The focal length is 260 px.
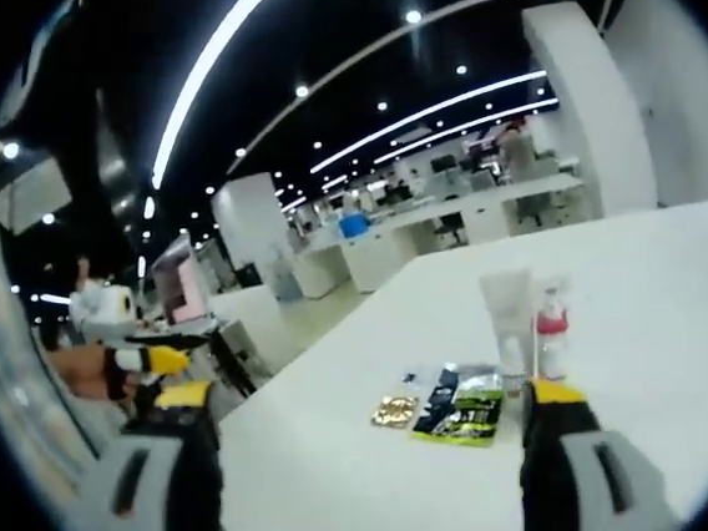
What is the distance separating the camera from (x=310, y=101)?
3.250 meters

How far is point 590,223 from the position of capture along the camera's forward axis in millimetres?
651

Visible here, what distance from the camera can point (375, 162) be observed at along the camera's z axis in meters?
5.206

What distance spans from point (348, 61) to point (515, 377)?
3.074 m

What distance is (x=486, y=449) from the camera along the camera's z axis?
218 millimetres

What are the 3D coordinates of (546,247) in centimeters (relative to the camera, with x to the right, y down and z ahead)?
(60.6, -6.1, 66.1)

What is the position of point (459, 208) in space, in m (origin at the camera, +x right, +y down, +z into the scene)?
(0.999, -0.548, 2.311)

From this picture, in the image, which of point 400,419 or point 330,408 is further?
point 330,408

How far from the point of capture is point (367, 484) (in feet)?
0.778

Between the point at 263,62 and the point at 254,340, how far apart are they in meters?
2.776

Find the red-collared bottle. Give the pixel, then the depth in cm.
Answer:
[551, 332], 20.0 cm

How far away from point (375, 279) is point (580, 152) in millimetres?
2782

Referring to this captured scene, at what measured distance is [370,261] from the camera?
301.8 cm

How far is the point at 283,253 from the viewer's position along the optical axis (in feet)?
14.858

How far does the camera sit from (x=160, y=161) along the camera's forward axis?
2237 mm

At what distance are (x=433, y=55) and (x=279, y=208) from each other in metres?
3.773

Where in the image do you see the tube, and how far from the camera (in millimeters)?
(507, 312), 237 millimeters

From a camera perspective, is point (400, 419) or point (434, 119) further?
point (434, 119)

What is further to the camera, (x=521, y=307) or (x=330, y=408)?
(x=330, y=408)
